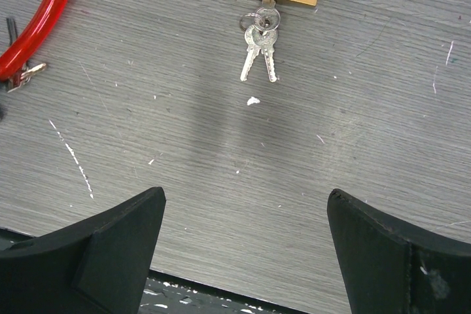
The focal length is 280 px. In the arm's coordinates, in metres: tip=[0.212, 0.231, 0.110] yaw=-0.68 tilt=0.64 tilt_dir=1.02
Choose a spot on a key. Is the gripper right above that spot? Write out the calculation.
Key: pixel (253, 49)
Spot straight below the gripper: (256, 154)
Gap right in the image ≈ -0.003 m
Gap up in the image ≈ 0.085 m
Image right, in the arm's axes = (cos(yaw), sin(yaw)) = (cos(-0.68), sin(-0.68)) = (0.778, -0.629)
Image up, in the arm's axes = (-sin(yaw), cos(yaw)) = (0.629, 0.778)
Move = gap right × image right + gap up × image up = -0.003 × (0.778, -0.629) + 0.085 × (0.629, 0.778) = (0.051, 0.068) m
Goal = tip + move = (0.212, 0.231) + (0.051, 0.068) = (0.263, 0.299) m
Distance to move = √(0.051² + 0.068²) = 0.085 m
Lined up (within 0.02 m)? 0.085 ≥ 0.02, so no
